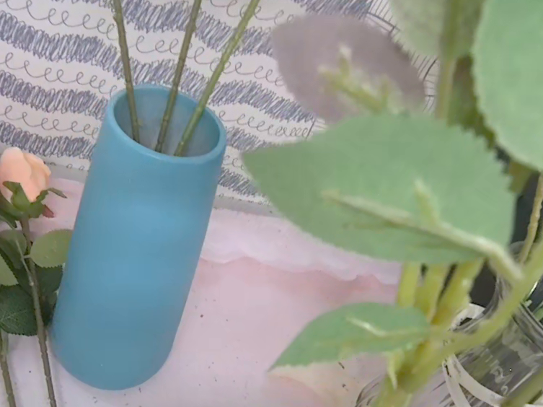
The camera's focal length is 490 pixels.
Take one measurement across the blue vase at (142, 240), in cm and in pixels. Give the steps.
Physical span ~ 7.9 cm
Endpoints: (75, 222), (198, 255)
Span in pixels = sqrt((198 - 75)**2 + (255 - 222)**2) = 127 px
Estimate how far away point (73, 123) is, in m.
0.52
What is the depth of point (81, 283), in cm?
32.2
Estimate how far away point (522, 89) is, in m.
0.06
